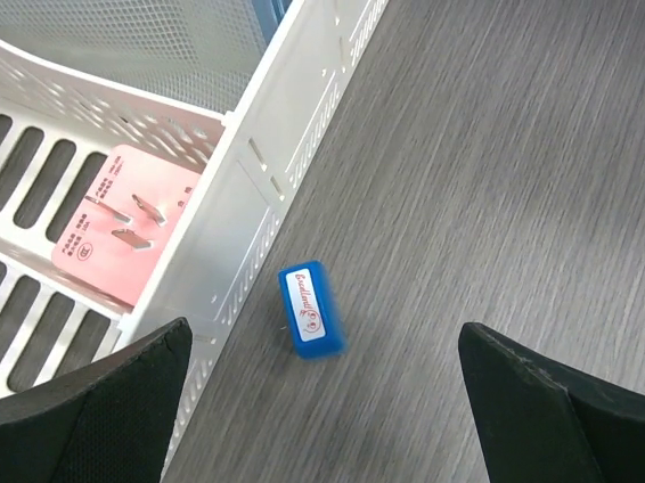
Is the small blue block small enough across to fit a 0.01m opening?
nope
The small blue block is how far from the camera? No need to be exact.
0.18m
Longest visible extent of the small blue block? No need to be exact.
0.04m
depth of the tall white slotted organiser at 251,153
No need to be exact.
0.18m
